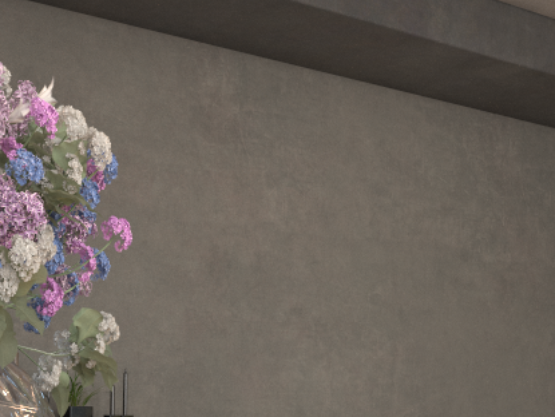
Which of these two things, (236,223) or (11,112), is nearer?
(11,112)

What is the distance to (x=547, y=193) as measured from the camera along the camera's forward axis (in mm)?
7531

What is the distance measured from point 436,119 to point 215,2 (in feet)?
6.49

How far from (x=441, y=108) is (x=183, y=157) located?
1.85 m

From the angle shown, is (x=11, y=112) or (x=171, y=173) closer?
(x=11, y=112)

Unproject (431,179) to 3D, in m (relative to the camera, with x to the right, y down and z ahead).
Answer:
(0.88, -0.16, 6.90)

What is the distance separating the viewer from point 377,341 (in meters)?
6.50

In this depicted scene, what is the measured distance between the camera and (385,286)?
6.58 meters

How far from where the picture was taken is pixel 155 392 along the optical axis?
558 cm

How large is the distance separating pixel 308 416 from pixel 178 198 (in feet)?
4.39

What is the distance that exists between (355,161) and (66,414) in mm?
2291

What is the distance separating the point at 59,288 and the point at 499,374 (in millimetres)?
6482

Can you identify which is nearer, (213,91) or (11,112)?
(11,112)

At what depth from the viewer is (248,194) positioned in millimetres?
6076

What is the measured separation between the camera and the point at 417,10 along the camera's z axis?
233 inches

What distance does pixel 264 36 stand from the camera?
19.4ft

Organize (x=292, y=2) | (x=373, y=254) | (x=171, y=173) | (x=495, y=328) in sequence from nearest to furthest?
(x=292, y=2) → (x=171, y=173) → (x=373, y=254) → (x=495, y=328)

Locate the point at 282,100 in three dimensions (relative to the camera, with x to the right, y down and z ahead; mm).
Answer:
(27, -547, 6296)

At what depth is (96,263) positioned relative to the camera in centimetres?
93

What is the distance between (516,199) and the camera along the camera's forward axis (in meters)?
7.34

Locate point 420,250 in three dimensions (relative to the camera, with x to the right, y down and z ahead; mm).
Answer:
(814, 242, 6783)

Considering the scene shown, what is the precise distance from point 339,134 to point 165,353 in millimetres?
1640

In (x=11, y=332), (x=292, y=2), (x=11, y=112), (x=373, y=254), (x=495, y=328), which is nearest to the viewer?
(x=11, y=332)
